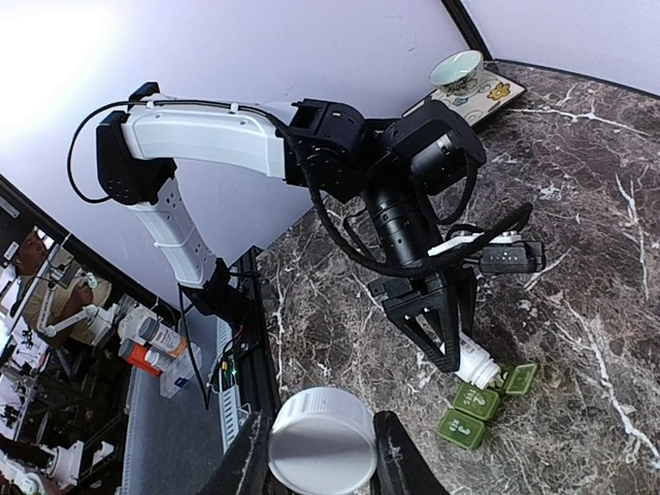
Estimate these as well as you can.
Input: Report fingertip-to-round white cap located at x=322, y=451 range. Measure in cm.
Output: 1.4 centimeters
